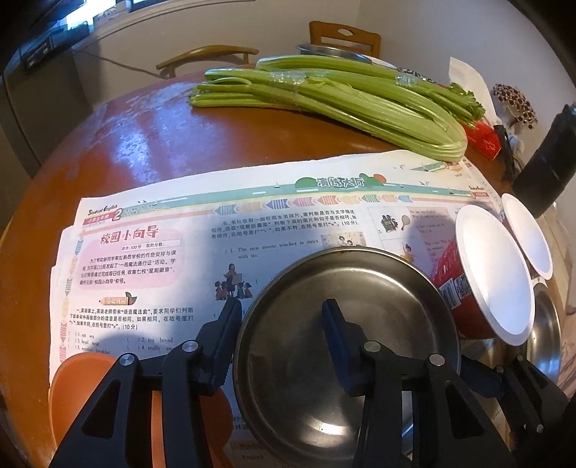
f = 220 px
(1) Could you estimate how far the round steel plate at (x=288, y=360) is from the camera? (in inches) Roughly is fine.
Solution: Approximately 4in
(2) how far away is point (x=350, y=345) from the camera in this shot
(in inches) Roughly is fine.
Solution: Approximately 3in
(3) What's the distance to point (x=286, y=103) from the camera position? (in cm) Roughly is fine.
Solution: Approximately 25cm
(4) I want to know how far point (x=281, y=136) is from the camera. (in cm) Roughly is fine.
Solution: Approximately 23cm
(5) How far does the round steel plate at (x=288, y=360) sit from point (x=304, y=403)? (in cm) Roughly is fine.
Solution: Approximately 3cm
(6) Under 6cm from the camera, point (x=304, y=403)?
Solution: No
